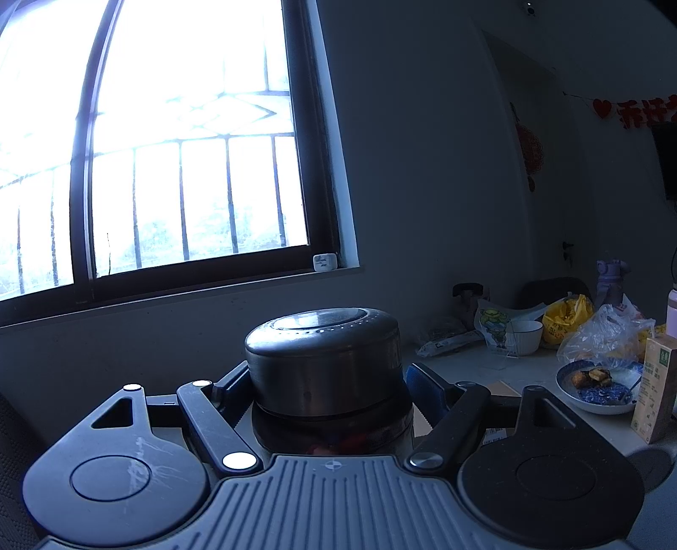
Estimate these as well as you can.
Input: So how far is pixel (339, 433) from pixel (328, 435) (centimetres)?
Output: 0.4 cm.
Input: What's the 3D distance pixel (328, 290) to pixel (593, 196)?
Options: 45.0 cm | 444.7 cm | 96.6 cm | 207.2 cm
Output: 207.2 cm
Input: What's the z-distance of pixel (593, 196) from the camera?
Options: 154.5 cm | 248.4 cm
Output: 154.5 cm
Input: camera to pixel (339, 433) distance pls
Options: 14.1 cm | 9.8 cm | 6.8 cm
Output: 9.8 cm
Input: How much extra depth does pixel (328, 290) have over pixel (328, 435)?
Options: 270.8 cm | 135.8 cm | 34.1 cm | 68.1 cm
Output: 68.1 cm
Input: How far is it from pixel (514, 134) over to pixel (236, 214)?
Options: 192.6 cm | 122.8 cm
Output: 122.8 cm
Input: Which is farther away in this picture, pixel (250, 239) or pixel (514, 134)?
Options: pixel (514, 134) | pixel (250, 239)
Output: pixel (514, 134)
Input: depth of pixel (236, 214)
Options: 161.1 cm | 45.1 cm | 85.2 cm
Output: 85.2 cm
